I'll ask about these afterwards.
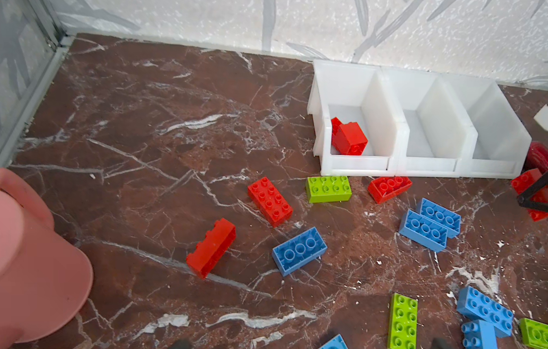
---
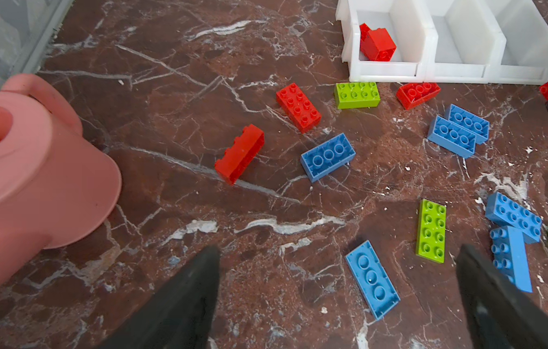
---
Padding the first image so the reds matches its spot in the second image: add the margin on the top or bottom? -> bottom
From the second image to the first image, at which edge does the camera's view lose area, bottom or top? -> bottom
